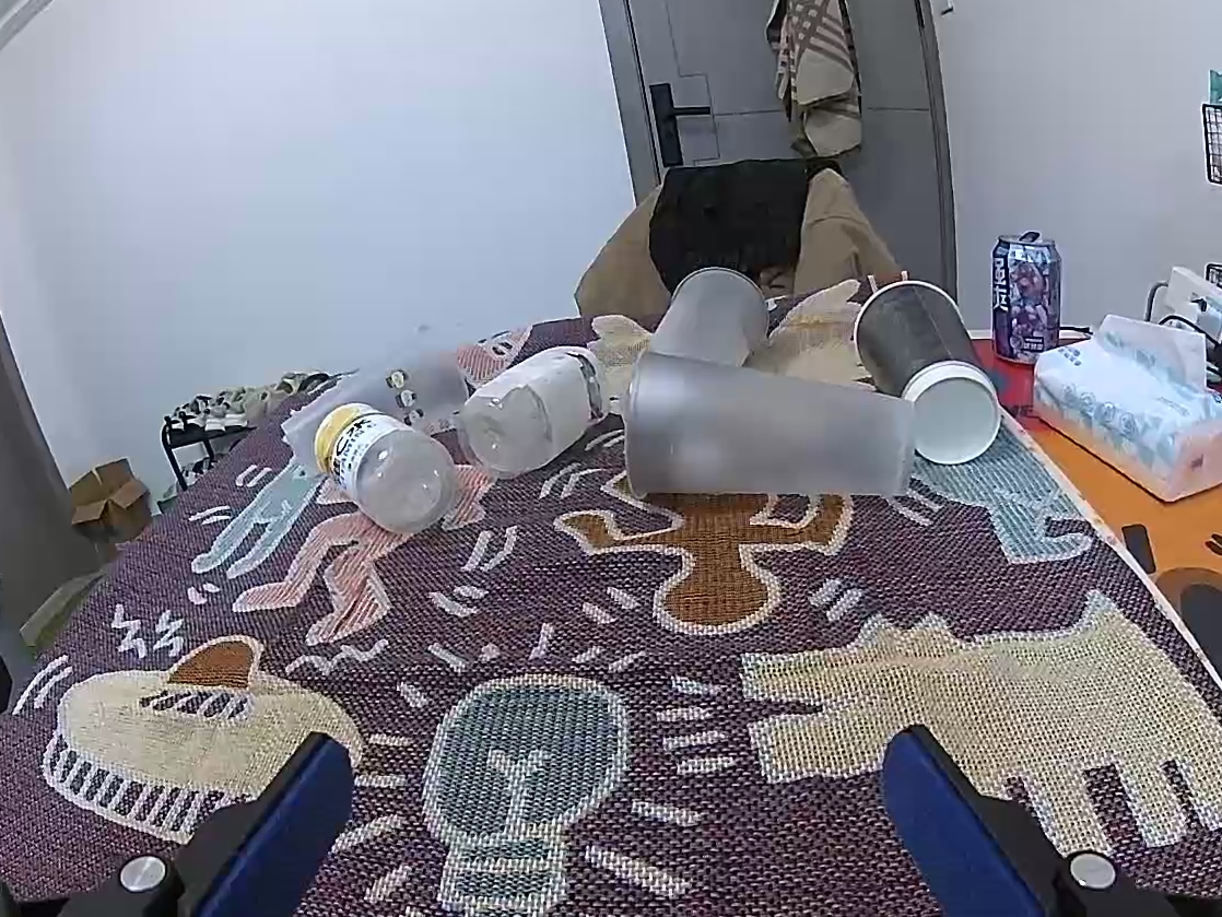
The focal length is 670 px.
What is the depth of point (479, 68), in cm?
147.0
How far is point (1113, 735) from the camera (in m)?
0.188
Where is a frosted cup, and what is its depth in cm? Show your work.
Location: (702, 425)
Endpoints: (769, 374), (769, 492)
Span in the image = 492 - 374 = 118 px
True span ≈ 6.4 cm
Distance = focal length * true span / span in the image = 670 * 6.4 / 118 = 36.3 cm
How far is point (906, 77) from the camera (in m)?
1.374
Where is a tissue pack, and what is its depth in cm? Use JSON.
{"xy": [1127, 390], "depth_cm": 32.1}
